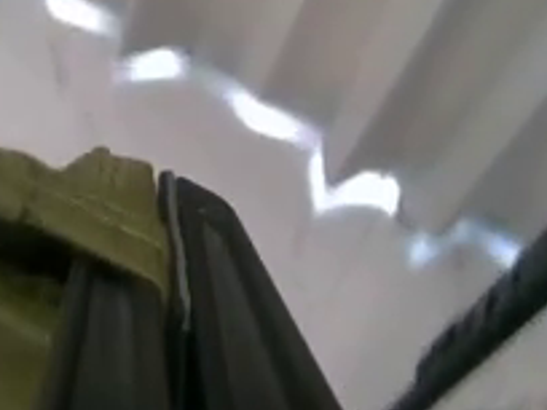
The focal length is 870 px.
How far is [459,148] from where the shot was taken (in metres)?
1.38

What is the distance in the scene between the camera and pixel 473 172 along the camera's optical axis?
53.86 inches

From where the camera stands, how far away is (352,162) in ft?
4.73

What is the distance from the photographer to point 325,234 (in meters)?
1.43

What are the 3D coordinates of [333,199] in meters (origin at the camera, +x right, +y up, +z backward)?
(0.088, 0.008, -1.480)

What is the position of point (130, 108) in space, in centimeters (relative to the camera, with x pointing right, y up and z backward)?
(-24.6, 16.3, -145.4)

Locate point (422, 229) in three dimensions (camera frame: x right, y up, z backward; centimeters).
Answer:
(22.5, -3.9, -147.0)

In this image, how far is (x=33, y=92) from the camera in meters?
1.40

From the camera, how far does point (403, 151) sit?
4.714 ft

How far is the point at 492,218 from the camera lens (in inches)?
58.23

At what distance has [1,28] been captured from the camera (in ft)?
4.83

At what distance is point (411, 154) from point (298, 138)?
19.7cm

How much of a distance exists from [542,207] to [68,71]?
78.4 centimetres

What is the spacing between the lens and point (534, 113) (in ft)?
4.17
